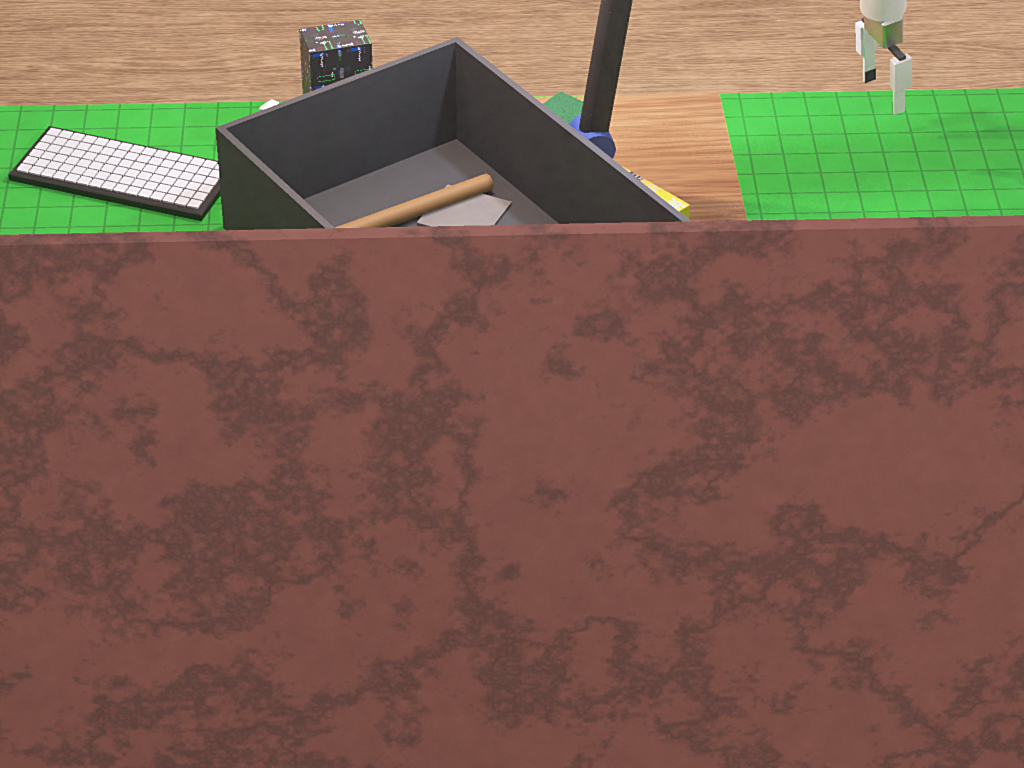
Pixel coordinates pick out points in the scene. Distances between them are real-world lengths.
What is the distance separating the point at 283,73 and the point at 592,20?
62.8cm

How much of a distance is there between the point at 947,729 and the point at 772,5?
2148 millimetres

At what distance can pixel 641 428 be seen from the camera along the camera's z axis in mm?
3289

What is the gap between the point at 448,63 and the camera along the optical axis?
3.898 meters

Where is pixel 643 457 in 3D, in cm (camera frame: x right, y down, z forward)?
(16.0, 9.0, 331.9)

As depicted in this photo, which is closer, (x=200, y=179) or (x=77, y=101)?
(x=200, y=179)

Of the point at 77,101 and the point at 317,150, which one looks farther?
the point at 77,101

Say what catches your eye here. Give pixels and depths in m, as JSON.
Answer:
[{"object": "keyboard", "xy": [121, 173], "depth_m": 3.896}]

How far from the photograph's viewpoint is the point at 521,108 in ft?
12.457

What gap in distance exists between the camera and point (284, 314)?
3156mm

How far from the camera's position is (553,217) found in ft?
12.587

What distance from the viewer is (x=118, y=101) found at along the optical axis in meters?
5.147

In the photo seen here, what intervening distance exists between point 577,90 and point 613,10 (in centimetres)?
150.4

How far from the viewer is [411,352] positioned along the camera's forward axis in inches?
125.98

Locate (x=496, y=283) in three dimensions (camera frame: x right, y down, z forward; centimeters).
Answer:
(-1.8, -11.6, 313.9)

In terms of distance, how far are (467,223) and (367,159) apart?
19.3 cm

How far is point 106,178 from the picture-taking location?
3.888 m
